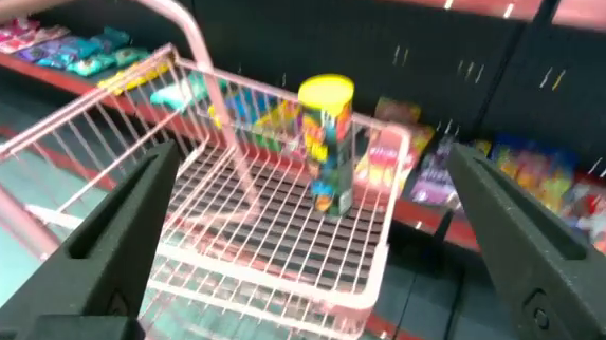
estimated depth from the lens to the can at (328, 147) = 46 centimeters
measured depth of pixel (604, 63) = 68 centimeters
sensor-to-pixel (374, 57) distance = 86 centimeters
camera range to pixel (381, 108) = 92 centimeters
